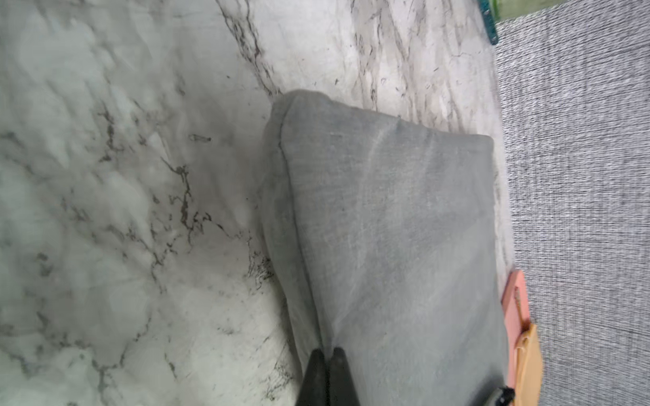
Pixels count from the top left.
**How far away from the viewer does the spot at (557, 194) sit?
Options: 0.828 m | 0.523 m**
0.523 m

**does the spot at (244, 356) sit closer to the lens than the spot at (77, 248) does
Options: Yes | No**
No

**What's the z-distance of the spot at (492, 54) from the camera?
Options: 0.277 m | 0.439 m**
0.439 m

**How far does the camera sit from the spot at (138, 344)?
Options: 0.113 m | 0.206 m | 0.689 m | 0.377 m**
0.113 m

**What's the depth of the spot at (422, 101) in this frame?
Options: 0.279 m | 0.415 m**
0.279 m

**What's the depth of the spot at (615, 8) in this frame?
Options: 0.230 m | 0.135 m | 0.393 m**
0.393 m

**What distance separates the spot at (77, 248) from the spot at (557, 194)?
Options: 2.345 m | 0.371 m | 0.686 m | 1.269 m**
0.686 m

